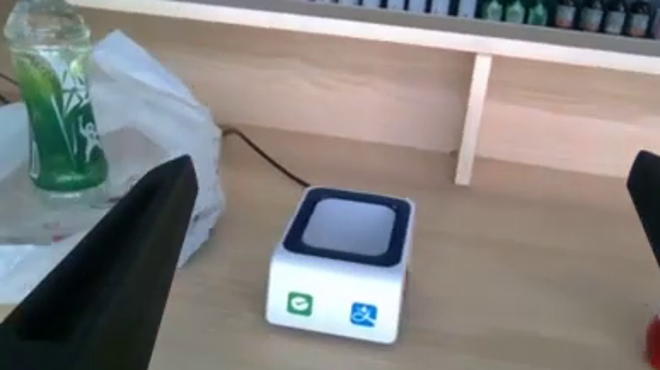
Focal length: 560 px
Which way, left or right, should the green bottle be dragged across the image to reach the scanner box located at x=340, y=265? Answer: right
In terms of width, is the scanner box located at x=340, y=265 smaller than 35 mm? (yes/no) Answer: no
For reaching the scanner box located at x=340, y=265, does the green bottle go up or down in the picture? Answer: down
